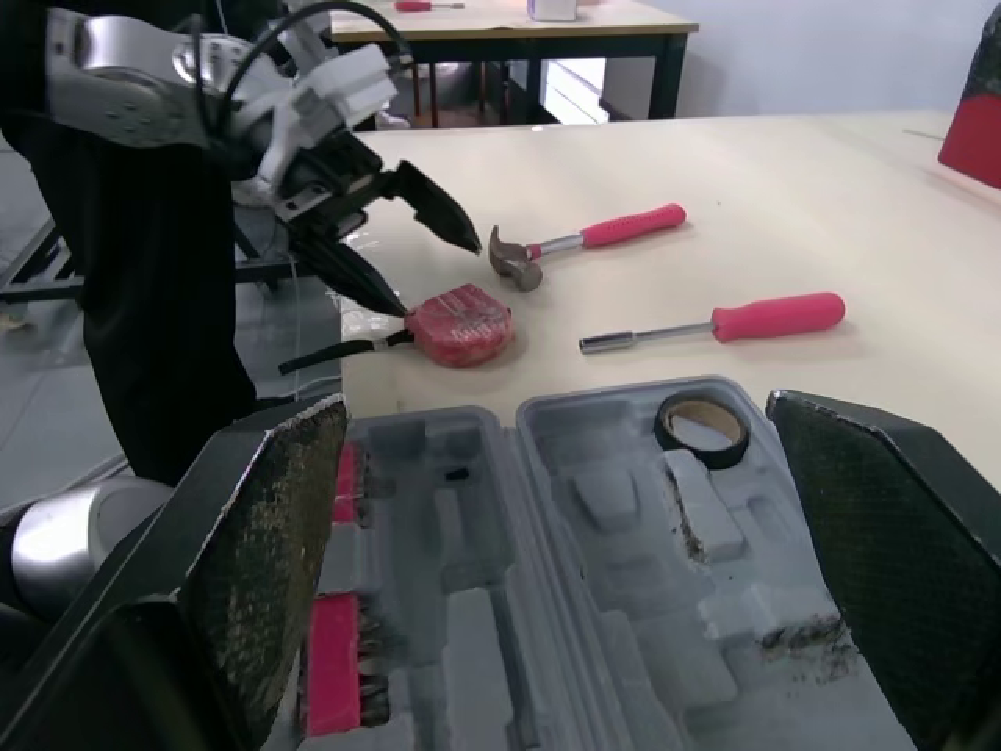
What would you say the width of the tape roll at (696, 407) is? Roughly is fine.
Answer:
Best guess: 4 cm.
